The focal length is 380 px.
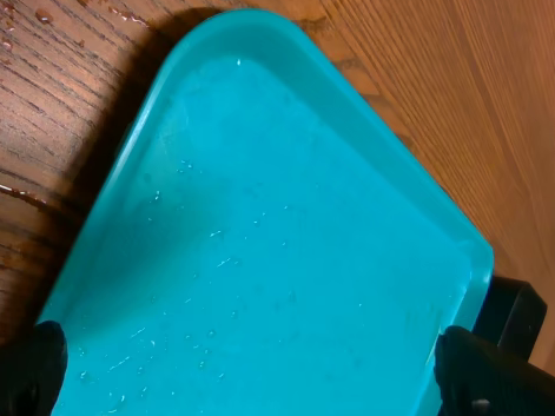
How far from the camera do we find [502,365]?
75 mm

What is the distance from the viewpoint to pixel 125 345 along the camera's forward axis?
0.15 m

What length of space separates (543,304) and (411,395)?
0.23 m

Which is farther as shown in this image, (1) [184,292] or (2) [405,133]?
(2) [405,133]

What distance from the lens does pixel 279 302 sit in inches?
8.07

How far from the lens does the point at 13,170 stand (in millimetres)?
110

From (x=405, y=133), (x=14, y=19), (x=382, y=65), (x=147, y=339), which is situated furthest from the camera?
(x=405, y=133)

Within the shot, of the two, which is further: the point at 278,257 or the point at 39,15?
the point at 278,257

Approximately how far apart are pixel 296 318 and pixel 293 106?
0.384 feet

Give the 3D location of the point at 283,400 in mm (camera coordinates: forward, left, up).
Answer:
(229, -3, -115)

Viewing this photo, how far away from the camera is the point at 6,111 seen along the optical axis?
105 mm

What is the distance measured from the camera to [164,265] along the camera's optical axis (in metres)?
0.15

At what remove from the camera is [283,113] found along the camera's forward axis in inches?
6.85

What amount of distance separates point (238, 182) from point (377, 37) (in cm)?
11.9

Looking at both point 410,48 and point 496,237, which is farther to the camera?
point 496,237

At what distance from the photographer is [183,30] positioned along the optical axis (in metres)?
0.14

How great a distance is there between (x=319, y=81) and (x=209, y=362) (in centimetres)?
13.9

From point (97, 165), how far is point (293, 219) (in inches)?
3.97

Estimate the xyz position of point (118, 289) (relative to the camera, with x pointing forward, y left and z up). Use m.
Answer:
(0.139, 0.059, -0.030)

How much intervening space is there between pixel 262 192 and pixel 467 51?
21.3 cm

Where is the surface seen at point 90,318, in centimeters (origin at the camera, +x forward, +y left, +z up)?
(13.4, 6.8, -4.0)

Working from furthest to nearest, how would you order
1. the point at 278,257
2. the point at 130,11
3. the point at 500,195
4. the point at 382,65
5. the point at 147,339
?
1. the point at 500,195
2. the point at 382,65
3. the point at 278,257
4. the point at 147,339
5. the point at 130,11

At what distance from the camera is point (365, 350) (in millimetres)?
285
